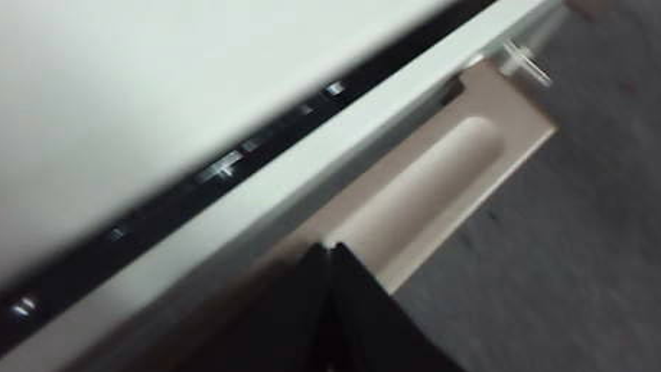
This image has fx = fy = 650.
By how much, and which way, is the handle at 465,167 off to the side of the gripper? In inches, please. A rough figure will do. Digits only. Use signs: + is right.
1
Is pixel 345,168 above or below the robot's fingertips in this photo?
above
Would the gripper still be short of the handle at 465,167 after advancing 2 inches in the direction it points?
no
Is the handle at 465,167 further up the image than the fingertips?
yes
